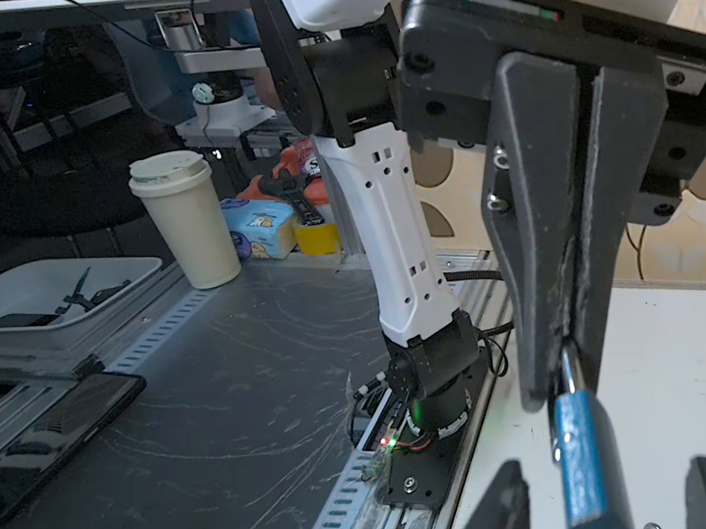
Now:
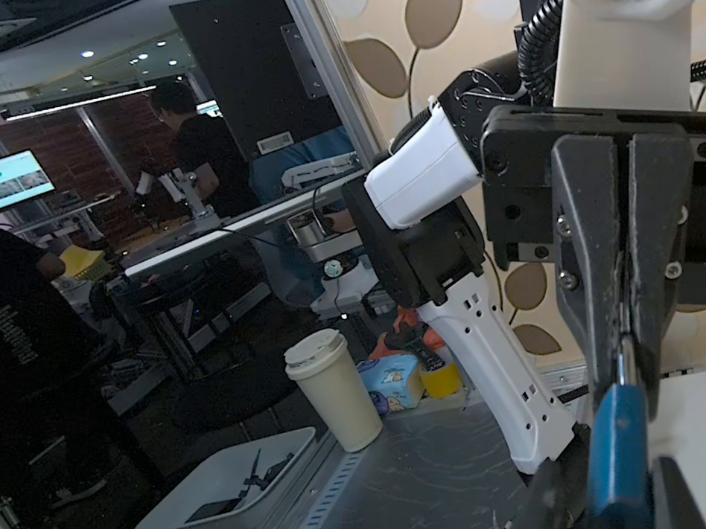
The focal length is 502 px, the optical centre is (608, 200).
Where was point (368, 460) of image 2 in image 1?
[217, 301]
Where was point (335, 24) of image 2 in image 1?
out of view
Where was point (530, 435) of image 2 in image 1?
[407, 309]
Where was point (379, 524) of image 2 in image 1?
[219, 365]
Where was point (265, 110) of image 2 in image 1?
out of view
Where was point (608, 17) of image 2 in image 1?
moved
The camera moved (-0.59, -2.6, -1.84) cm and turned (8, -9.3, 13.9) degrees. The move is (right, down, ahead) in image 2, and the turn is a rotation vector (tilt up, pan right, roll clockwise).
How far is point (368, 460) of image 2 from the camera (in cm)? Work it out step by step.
In image 1: (217, 301)
Lens distortion: small, but non-square pixels can throw off triangulation
Depth by eye ≈ 82.0 cm
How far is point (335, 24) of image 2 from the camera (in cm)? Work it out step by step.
In image 1: out of view, so can't triangulate
Depth by eye ≈ 71.8 cm
